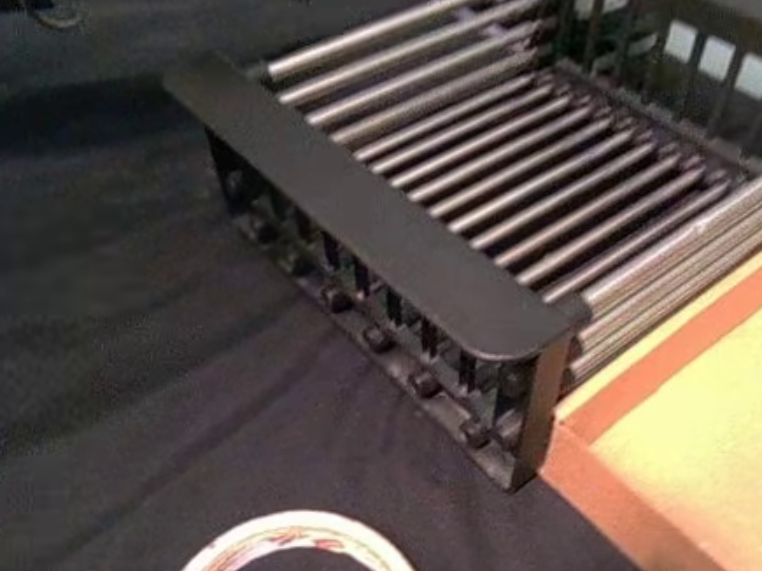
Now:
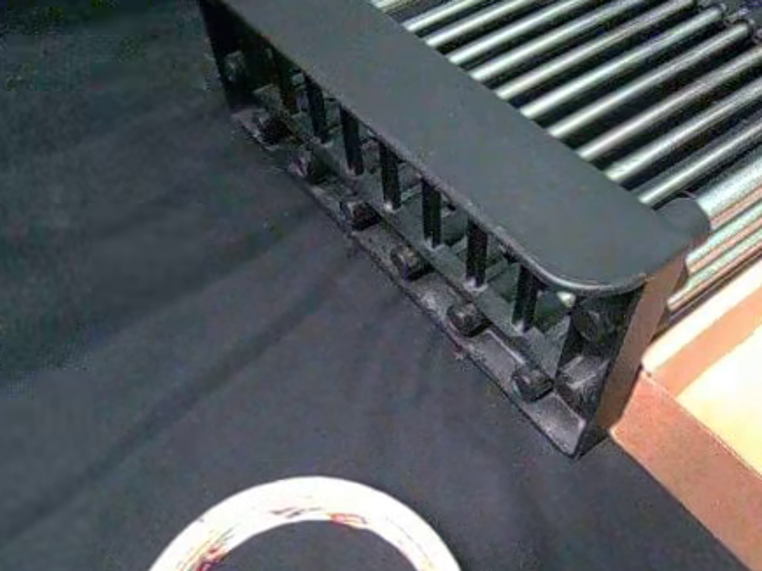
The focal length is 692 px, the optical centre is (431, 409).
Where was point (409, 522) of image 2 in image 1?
[378, 546]
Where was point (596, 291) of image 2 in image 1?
[506, 361]
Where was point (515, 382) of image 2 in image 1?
[463, 433]
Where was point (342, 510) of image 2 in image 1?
[324, 537]
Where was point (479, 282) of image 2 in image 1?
[432, 355]
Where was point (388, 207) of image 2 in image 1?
[359, 296]
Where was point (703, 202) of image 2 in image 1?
[587, 294]
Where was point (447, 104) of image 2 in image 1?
[400, 226]
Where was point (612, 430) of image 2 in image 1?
[540, 469]
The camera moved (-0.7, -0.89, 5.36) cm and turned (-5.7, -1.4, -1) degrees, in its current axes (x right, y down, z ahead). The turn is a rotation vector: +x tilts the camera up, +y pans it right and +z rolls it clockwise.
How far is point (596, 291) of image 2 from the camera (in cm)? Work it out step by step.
Same point in image 1: (506, 361)
Lens distortion: small
With the camera's turn undone = (506, 361) rotated by (5.7, 1.4, 1) degrees = (526, 292)
Disparity in x = 526 − 596 = -70 px
Pixels from centre = 526 − 431 = 95 px
Depth = (focal length × move right − pixels from centre × move ahead) / disparity = (692 × (-0.7) − 95 × 5.36) / (-70) = (-484.4 − 509.2) / (-70) = -993.6 / (-70) = 14.2 cm
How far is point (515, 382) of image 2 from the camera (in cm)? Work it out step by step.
Same point in image 1: (463, 433)
Lens distortion: small
With the camera's turn undone = (463, 433) rotated by (5.7, 1.4, 1) degrees = (480, 365)
Disparity in x = 480 − 515 = -35 px
Pixels from centre = 480 − 431 = 49 px
Depth = (focal length × move right − pixels from centre × move ahead) / disparity = (692 × (-0.7) − 49 × 5.36) / (-35) = (-484.4 − 262.64) / (-35) = -747.04 / (-35) = 21.3 cm
